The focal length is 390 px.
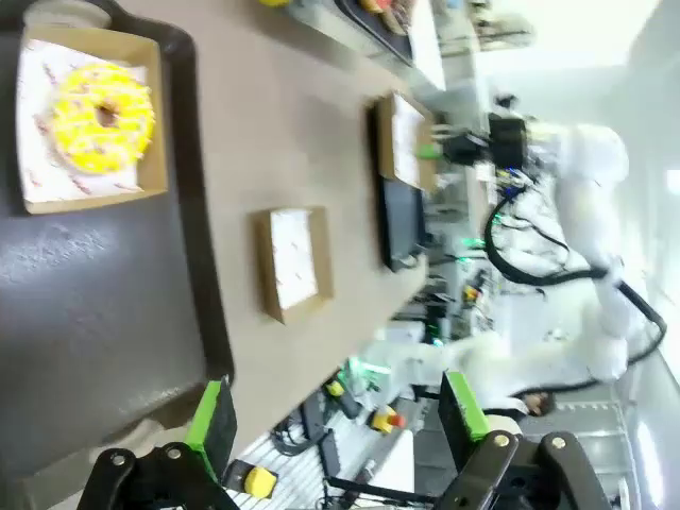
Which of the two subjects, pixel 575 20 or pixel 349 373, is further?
pixel 575 20

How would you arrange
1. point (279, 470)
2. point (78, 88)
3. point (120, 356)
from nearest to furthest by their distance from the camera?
point (78, 88) → point (120, 356) → point (279, 470)

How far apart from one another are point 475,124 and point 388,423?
3562 mm

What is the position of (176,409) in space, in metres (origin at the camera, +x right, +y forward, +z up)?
(-0.158, 0.333, -0.145)

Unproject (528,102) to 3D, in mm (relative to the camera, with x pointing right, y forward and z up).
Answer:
(2070, 3631, 1730)

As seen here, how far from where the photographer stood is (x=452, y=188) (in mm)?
2715

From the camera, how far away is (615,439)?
330.1 centimetres

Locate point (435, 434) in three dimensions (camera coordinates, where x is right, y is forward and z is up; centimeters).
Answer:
(101.6, 373.6, -184.7)

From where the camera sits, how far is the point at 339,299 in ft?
2.122

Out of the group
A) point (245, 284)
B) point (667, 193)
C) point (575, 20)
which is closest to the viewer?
point (245, 284)

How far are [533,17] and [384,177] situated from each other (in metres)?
4.035

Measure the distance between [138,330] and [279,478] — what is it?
55.6 cm

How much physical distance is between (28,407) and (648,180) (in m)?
4.425

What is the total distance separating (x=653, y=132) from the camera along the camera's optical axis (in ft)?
8.790

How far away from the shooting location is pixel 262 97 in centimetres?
47.2

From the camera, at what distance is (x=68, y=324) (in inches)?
9.84

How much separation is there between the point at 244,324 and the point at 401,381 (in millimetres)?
717

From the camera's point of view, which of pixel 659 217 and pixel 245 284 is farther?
pixel 659 217

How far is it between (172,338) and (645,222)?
14.226ft

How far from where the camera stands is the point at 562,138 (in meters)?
0.494

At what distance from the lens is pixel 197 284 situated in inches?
14.56

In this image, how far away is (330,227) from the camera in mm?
625

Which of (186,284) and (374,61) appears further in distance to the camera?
(374,61)
